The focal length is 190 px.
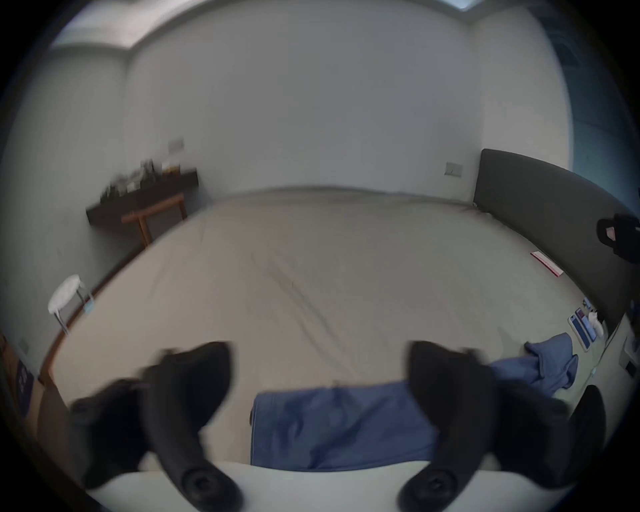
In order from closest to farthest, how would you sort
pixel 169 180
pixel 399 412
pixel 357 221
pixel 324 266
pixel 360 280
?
pixel 399 412, pixel 360 280, pixel 324 266, pixel 357 221, pixel 169 180

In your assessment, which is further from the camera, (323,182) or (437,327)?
(323,182)

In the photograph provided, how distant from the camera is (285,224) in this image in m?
0.729

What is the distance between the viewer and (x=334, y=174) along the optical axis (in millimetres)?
1221

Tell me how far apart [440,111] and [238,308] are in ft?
5.445

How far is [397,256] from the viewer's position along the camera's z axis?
20.79 inches

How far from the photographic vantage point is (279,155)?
1150 mm

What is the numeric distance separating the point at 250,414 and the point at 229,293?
0.875 ft

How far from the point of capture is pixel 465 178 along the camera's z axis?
116.3 cm

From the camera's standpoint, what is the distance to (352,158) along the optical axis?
3.804 feet

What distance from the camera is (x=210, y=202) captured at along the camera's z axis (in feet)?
4.303

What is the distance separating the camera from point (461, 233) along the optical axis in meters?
0.693

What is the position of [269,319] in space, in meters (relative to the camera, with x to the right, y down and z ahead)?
(-0.095, 0.117, 0.333)

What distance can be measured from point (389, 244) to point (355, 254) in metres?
0.139

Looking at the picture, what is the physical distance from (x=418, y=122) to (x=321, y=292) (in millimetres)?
1360

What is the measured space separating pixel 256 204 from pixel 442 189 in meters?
1.359

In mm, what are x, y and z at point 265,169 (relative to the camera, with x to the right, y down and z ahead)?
(-382, -613, 1198)

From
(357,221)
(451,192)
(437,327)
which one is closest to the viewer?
(437,327)

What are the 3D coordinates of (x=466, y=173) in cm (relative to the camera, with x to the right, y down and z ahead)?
(119.2, -67.8, 113.9)

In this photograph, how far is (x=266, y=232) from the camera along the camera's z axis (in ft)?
2.162

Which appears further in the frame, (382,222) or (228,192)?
(228,192)

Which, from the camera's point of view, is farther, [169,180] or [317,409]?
[169,180]

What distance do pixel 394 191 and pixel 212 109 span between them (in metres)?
1.479
